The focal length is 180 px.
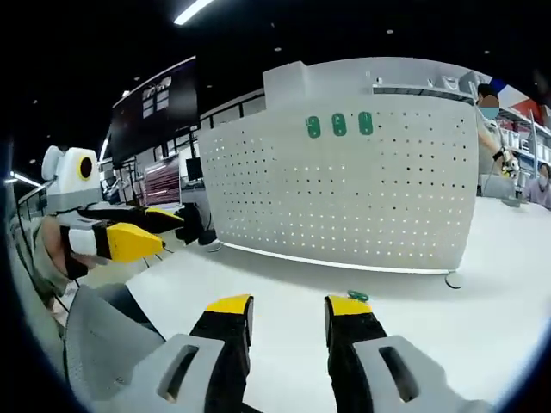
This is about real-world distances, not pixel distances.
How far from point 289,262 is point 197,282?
0.243 metres

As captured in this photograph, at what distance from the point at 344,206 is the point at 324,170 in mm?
83

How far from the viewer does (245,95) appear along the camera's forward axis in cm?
344.7

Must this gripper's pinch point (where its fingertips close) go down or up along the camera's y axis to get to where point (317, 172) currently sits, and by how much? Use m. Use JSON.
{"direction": "up", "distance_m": 0.135}

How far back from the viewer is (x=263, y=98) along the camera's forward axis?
334.9 cm

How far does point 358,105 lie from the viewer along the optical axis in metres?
0.275

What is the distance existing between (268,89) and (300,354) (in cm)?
324.9

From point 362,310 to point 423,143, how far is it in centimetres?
31.7

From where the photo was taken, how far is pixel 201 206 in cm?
242.6

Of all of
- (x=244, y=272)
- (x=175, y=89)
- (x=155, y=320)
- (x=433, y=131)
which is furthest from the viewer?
(x=175, y=89)

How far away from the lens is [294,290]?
35.2 centimetres

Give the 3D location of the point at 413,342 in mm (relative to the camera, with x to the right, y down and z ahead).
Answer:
(195, 202, 171)

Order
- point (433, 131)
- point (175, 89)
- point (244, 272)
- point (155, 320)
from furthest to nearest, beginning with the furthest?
point (175, 89)
point (244, 272)
point (155, 320)
point (433, 131)

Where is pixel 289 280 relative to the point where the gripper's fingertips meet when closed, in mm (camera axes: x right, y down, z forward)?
(-4, 98, 255)

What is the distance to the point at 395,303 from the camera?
263mm

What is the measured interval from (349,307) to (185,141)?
6076mm

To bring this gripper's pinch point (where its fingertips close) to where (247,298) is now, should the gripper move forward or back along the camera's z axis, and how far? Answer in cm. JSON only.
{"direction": "back", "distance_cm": 3.0}

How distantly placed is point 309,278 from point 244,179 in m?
0.288

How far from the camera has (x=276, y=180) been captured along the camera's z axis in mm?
410

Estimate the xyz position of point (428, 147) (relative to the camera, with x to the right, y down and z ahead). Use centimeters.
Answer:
(25.7, -11.6, 24.1)

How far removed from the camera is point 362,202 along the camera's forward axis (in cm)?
33.8

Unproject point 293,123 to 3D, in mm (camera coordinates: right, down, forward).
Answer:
(14, -182, 345)

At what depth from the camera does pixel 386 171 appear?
29.6 centimetres

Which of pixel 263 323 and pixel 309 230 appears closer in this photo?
pixel 263 323

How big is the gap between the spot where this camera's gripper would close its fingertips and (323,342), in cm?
18.0

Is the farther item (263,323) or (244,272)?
(244,272)

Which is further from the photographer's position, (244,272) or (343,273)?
(244,272)
